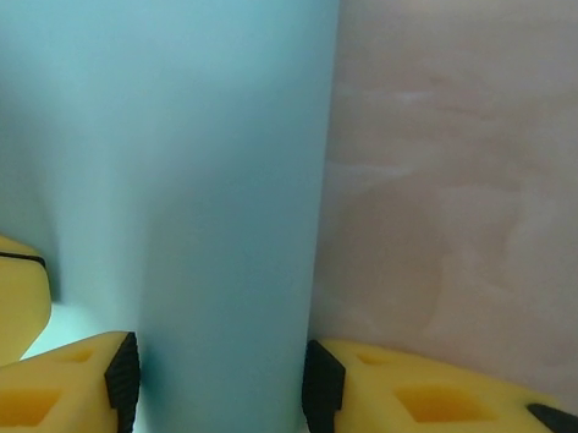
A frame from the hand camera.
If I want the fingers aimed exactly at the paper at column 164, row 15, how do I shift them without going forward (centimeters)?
left: 1.2 / up: 6.0
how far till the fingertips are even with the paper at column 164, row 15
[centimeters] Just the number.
2.5
